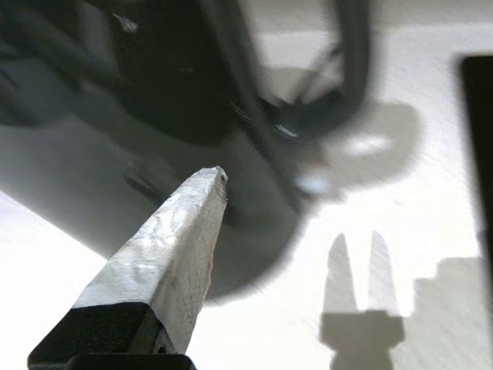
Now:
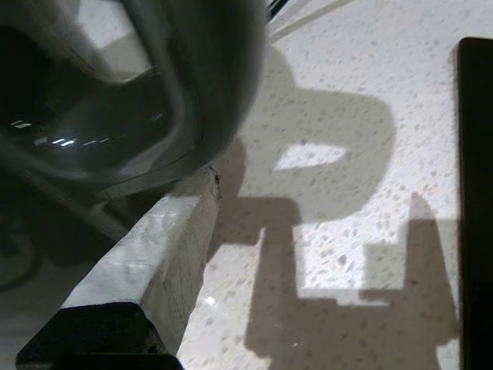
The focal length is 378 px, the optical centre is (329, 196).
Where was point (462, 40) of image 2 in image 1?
[464, 59]
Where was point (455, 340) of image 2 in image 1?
[482, 246]
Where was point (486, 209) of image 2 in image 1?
[492, 167]
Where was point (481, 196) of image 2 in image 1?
[488, 160]
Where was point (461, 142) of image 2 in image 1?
[470, 127]
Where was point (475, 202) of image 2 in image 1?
[485, 163]
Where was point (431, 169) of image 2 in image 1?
[452, 147]
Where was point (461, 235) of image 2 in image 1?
[478, 185]
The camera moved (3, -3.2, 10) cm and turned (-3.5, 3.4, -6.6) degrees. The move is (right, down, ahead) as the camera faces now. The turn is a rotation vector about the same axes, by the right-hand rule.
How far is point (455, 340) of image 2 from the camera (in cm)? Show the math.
In image 1: (482, 246)
Lens distortion: small
Without the rotation = (482, 246) rotated by (3.5, -3.4, 6.6) degrees = (450, 237)
Disparity in y = 237 − 340 = -103 px
Pixels from centre = 237 − 196 = 41 px
Depth = (focal length × move down − pixels from centre × move ahead) / disparity = (378 × (-3.2) − 41 × 10) / (-103) = (-1209.6 − 410) / (-103) = -1619.6 / (-103) = 15.7 cm
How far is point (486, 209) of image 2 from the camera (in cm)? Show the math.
In image 1: (492, 167)
Lens distortion: small
Without the rotation = (492, 167) rotated by (3.5, -3.4, 6.6) degrees = (470, 162)
Disparity in y = 162 − 209 = -47 px
Pixels from centre = 162 − 196 = -34 px
Depth = (focal length × move down − pixels from centre × move ahead) / disparity = (378 × (-3.2) − (-34) × 10) / (-47) = (-1209.6 − (-340)) / (-47) = -869.6 / (-47) = 18.5 cm
